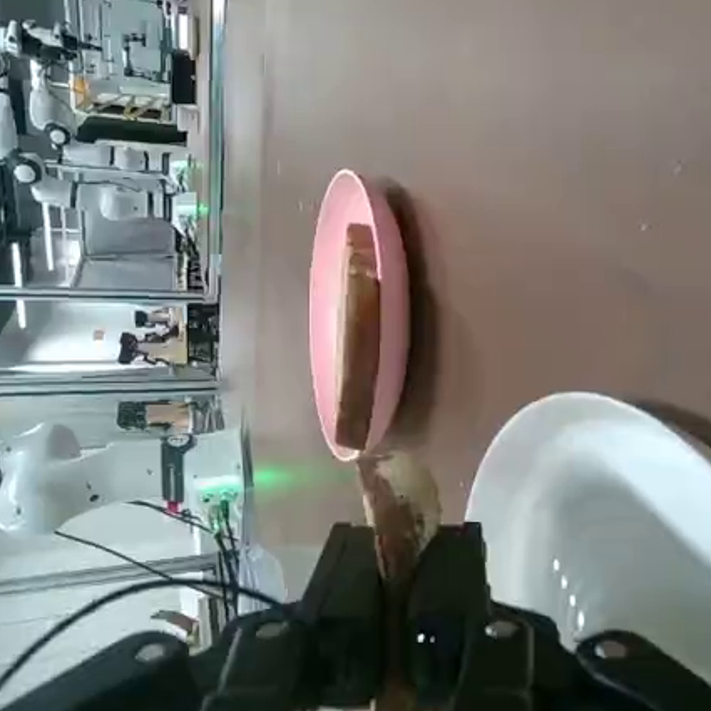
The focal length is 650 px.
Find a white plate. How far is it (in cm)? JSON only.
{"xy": [623, 527], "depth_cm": 20.8}
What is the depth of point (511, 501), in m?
0.256
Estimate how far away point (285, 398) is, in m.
0.828
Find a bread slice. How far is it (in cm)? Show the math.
Location: (360, 296)
Opposite edges: (336, 336), (378, 338)
Apparent span = sqrt((378 - 336)^2 + (338 - 336)^2) = 42 px
Real span ≈ 2.2 cm
Depth = focal length * real span / apparent span = 650 * 2.2 / 42 = 34.0 cm
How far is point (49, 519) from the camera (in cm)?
106.6
